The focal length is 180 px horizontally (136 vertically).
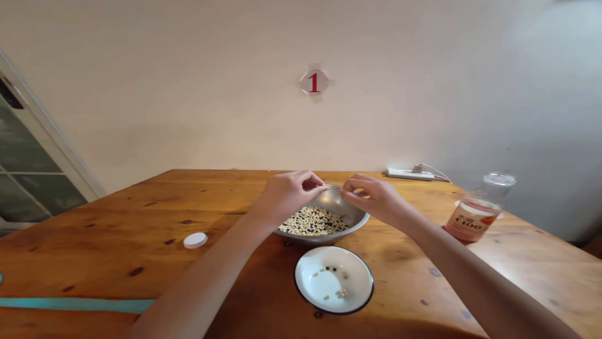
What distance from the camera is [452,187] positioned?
615mm

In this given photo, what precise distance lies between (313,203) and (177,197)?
16.45 inches

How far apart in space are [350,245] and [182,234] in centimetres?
36.2

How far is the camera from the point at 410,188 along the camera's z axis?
24.17 inches

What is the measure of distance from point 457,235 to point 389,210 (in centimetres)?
31.8

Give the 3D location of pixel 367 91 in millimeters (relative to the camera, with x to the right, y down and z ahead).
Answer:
(237, -362, 615)

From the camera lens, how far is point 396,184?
65.6cm

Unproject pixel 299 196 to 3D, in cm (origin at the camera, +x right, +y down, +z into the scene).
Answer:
(-0.2, 4.9, 23.5)

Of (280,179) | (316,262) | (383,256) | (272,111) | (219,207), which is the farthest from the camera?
(272,111)

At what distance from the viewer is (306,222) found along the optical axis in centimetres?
41.9

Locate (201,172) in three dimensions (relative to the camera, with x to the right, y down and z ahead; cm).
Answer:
(-41.5, 1.9, 75.7)

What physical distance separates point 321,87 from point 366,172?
1.565 ft

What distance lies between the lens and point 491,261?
300 millimetres

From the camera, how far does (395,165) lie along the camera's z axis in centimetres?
74.2

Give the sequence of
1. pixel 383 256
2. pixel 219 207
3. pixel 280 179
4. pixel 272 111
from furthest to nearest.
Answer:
1. pixel 272 111
2. pixel 219 207
3. pixel 383 256
4. pixel 280 179

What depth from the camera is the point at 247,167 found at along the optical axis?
0.783m

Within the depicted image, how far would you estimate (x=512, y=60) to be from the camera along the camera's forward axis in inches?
22.16

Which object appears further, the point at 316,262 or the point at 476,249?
the point at 476,249

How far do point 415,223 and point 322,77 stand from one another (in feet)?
2.148

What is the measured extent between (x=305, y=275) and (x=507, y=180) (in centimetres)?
42.1

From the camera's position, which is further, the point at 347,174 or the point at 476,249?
the point at 347,174

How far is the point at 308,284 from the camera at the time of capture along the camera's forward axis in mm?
259
